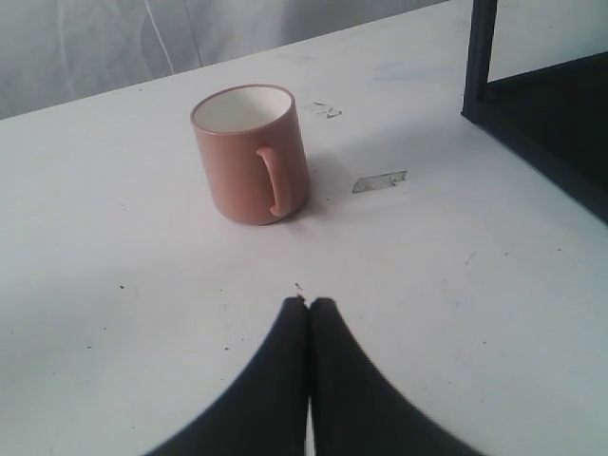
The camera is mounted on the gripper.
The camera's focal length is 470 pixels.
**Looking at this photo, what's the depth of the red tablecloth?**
I can't answer that: there isn't a red tablecloth in the photo.

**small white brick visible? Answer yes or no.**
No.

